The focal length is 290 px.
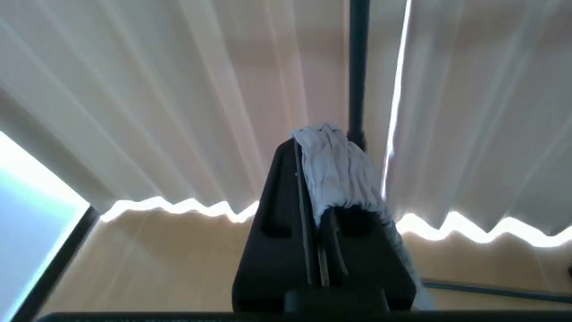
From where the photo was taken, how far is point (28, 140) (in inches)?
42.20

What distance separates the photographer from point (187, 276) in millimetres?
1147

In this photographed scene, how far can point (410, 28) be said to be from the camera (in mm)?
566

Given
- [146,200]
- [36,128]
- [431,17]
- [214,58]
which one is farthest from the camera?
[146,200]

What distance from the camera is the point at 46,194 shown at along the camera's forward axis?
1193mm

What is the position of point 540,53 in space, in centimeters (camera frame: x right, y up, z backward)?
(49.7, 20.7, -55.2)

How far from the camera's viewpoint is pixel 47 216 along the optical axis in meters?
1.204

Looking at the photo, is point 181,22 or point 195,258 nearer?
point 181,22

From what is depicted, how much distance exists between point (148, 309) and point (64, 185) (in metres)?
0.663

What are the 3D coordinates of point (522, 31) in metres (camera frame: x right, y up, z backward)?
(0.444, 0.239, -0.531)

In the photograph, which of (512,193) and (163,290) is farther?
(163,290)

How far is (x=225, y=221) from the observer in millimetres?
1276

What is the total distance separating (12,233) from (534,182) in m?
1.761

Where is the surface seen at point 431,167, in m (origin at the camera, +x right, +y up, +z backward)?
(0.431, -0.020, -0.838)

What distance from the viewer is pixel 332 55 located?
0.652 metres

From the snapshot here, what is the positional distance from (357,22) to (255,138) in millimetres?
623

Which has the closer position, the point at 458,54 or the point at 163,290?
the point at 458,54

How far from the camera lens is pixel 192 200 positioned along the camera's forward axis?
128.2 centimetres

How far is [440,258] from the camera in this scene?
3.327ft

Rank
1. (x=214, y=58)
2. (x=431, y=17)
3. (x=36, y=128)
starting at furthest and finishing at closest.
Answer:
1. (x=36, y=128)
2. (x=214, y=58)
3. (x=431, y=17)

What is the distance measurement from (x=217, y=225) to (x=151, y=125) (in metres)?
0.533

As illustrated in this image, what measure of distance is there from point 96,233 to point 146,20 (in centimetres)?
112.6

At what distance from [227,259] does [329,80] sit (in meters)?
0.819
